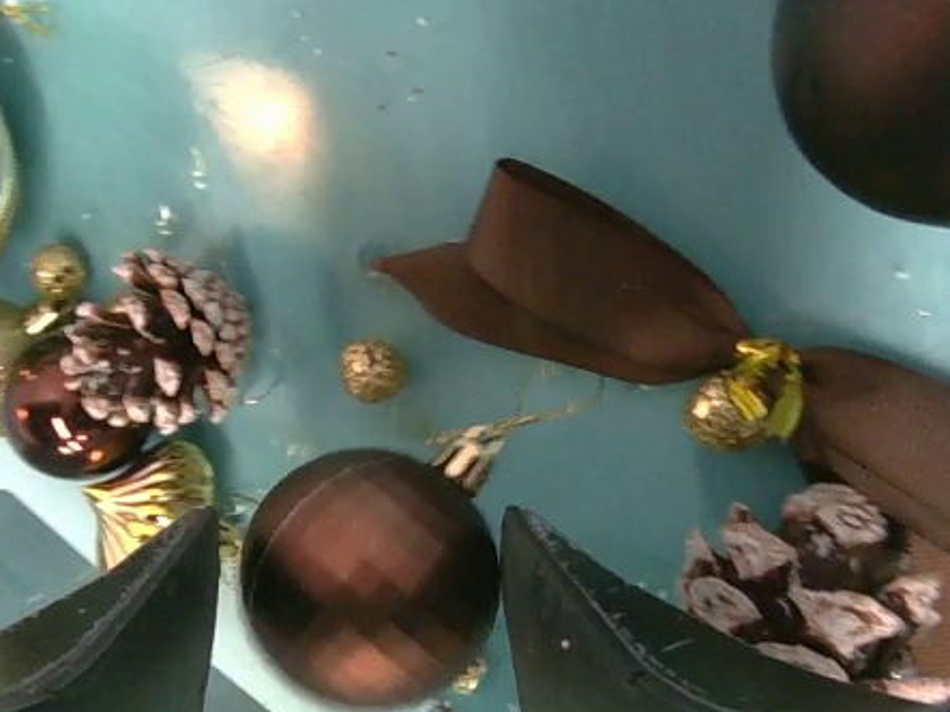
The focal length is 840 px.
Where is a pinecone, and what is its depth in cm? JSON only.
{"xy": [168, 344], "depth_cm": 17.6}
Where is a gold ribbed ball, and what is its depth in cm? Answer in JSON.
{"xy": [372, 365], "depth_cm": 17.7}
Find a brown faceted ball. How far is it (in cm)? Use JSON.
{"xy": [367, 552], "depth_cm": 13.2}
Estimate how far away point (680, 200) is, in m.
0.141
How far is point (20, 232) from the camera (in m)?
0.228
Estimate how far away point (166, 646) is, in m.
0.109
